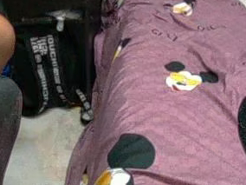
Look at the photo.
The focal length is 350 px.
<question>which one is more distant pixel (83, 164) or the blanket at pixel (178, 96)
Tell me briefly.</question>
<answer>Comparing the blanket at pixel (178, 96) and pixel (83, 164), the more distant object is pixel (83, 164).</answer>
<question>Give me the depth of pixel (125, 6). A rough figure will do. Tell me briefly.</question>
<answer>From the viewpoint of this photo, pixel (125, 6) is 127 cm away.</answer>
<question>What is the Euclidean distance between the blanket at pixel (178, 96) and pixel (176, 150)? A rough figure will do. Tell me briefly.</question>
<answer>The estimated distance from pixel (176, 150) to the blanket at pixel (178, 96) is 18 cm.</answer>
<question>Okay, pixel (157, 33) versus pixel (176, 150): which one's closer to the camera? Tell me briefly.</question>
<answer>Of pixel (157, 33) and pixel (176, 150), the one in front from the camera's view is pixel (176, 150).</answer>
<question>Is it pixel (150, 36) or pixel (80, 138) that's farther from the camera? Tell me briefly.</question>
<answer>Out of pixel (150, 36) and pixel (80, 138), the one further from the camera is pixel (80, 138).</answer>
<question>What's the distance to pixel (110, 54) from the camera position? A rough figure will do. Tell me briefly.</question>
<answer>The z-distance from the camera to pixel (110, 54) is 122 cm.</answer>
